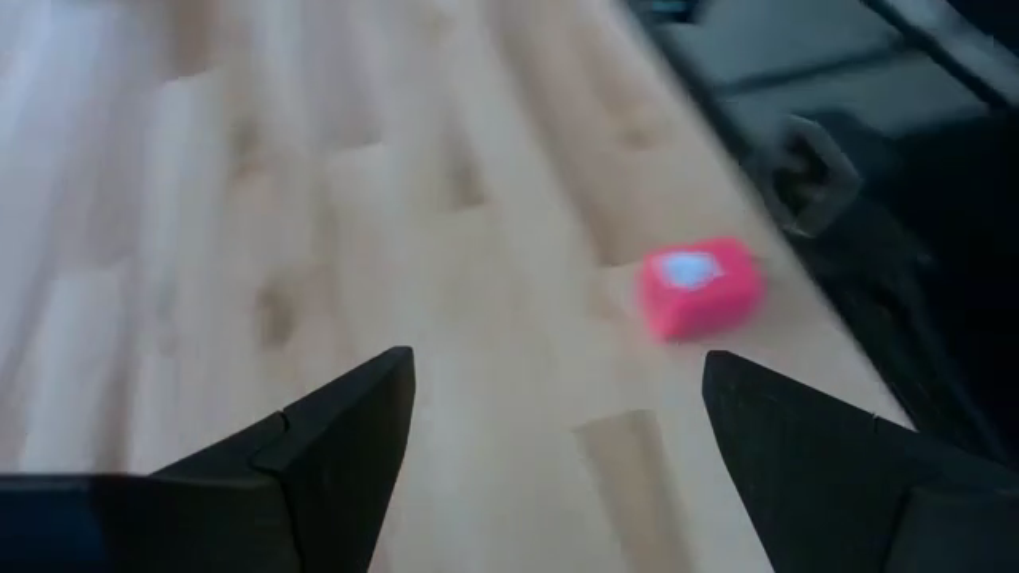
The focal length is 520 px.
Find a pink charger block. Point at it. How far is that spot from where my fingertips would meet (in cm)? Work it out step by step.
Where the fingertips would meet: pixel (561, 381), depth: about 11.0 cm
Pink charger block: pixel (702, 284), depth: about 21.1 cm
Forward = object depth - fingertip depth = 21.1 - 11.0 = 10.1 cm
Right of the fingertips: about 6.8 cm
Down from the fingertips: about -2.2 cm
Total distance = sqrt(forward^2 + right^2 + down^2) = sqrt(10.1^2 + 6.8^2 + (-2.2)^2) = 12.4 cm
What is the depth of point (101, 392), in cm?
22.6
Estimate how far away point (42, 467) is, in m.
0.21
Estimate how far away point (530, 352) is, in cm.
23.4
